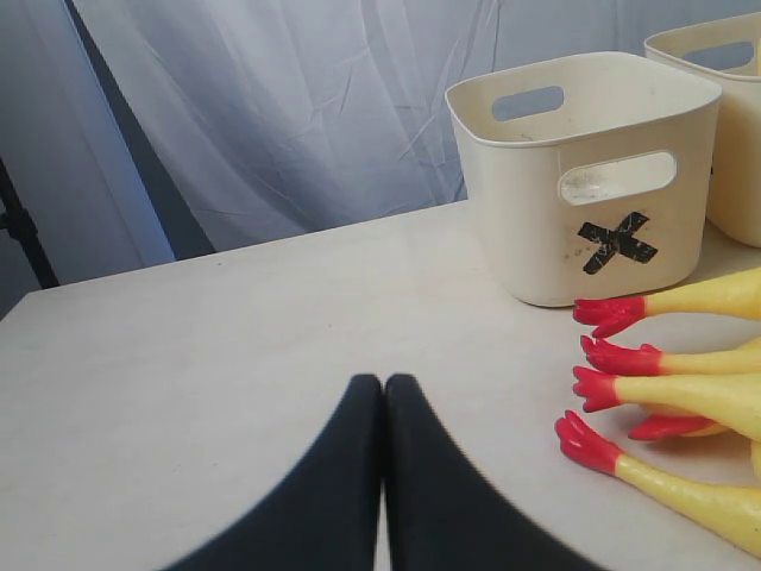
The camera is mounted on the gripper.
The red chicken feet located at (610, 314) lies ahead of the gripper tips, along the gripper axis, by 201 mm.
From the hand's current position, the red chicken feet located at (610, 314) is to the right.
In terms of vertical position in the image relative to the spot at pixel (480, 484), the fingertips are further up.
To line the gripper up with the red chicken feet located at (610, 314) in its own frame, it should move 130 mm right and 75 mm down.
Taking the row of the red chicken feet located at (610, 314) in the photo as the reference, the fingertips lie below it.
